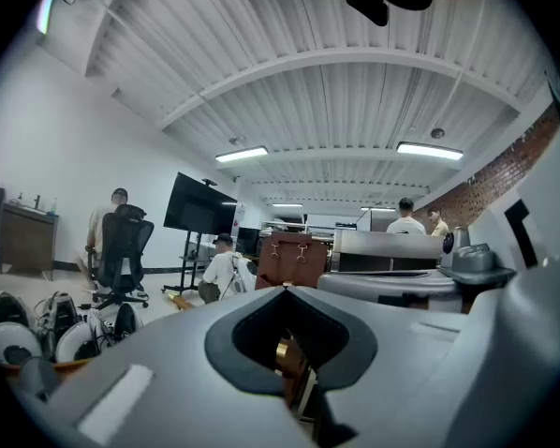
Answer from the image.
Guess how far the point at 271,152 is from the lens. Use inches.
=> The camera sees the point at 271,152 at a depth of 111.9 in.
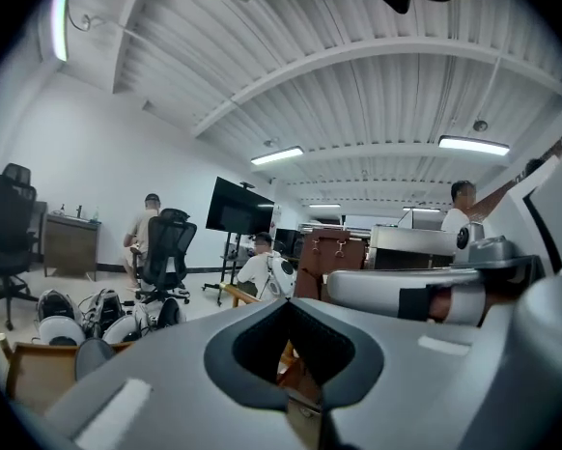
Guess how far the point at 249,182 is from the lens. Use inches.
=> The camera sees the point at 249,182 at a depth of 148.0 in.
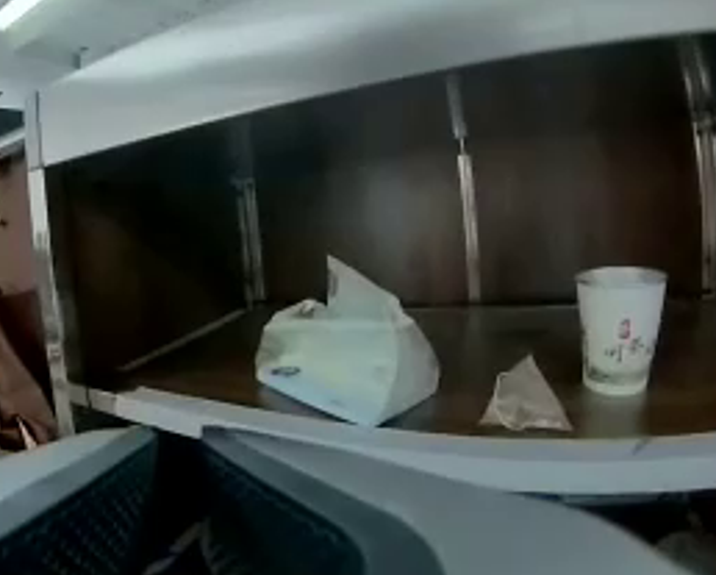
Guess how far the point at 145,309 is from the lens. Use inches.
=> The camera sees the point at 145,309 at a depth of 17.9 in.
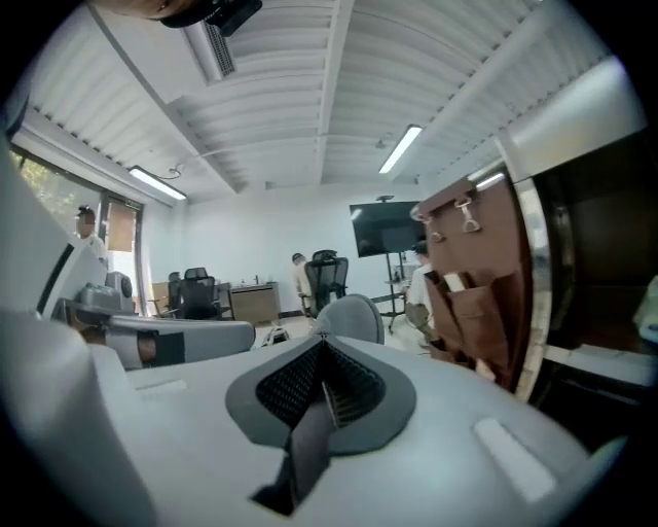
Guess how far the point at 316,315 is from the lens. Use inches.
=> The camera sees the point at 316,315 at a depth of 64.1 in.
